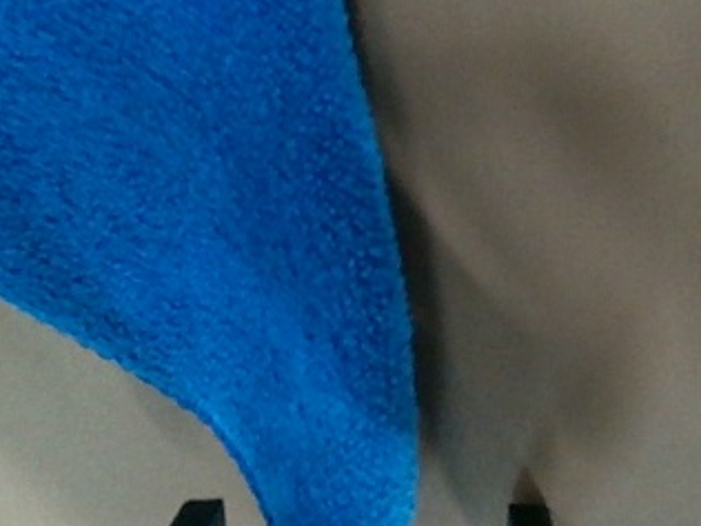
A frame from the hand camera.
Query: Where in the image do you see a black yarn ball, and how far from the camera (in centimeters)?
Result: No black yarn ball in this image.
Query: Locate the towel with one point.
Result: (89, 76)
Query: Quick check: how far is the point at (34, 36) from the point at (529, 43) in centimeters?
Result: 7.3
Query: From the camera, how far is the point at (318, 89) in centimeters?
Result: 12.2
